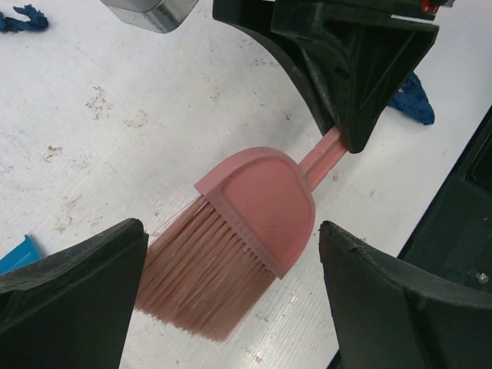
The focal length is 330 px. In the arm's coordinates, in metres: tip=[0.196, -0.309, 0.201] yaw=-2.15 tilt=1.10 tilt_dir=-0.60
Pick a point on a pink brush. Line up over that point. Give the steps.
Pink brush: at (255, 207)
Where the gripper would land: (229, 230)
Gap right in the image ≈ 0.013 m
Gap up in the image ≈ 0.012 m
Image right, in the arm's axes = (cos(yaw), sin(yaw)) = (cos(-2.15), sin(-2.15)) = (-0.547, -0.837)
Image up, in the arm's axes = (-sin(yaw), cos(yaw)) = (0.837, -0.547)
Move = gap right × image right + gap up × image up = 0.013 × (-0.547, -0.837) + 0.012 × (0.837, -0.547) = (0.003, -0.017) m
Goal = tip + move = (0.196, -0.309) + (0.003, -0.017) = (0.199, -0.326) m
Distance to move = √(0.003² + (-0.017)²) = 0.017 m
Lined up already (within 0.02 m)? 0.017 < 0.02, so yes
